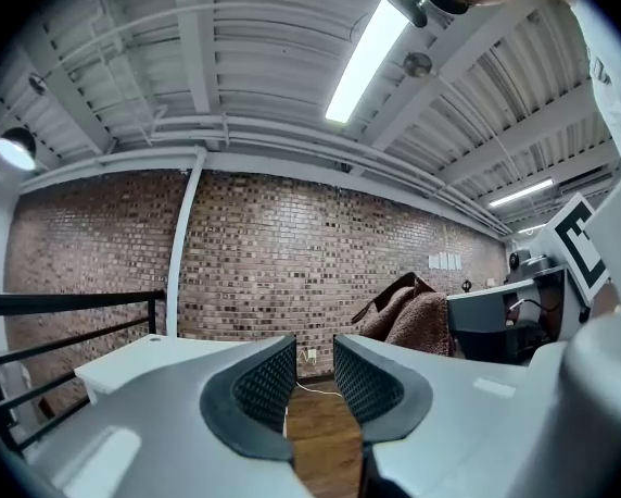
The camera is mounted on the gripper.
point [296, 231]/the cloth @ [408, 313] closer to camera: the cloth @ [408, 313]
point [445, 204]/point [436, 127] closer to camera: point [436, 127]
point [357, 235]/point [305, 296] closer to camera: point [305, 296]
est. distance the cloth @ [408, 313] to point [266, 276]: 5.2 ft
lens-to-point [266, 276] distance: 5.3 ft
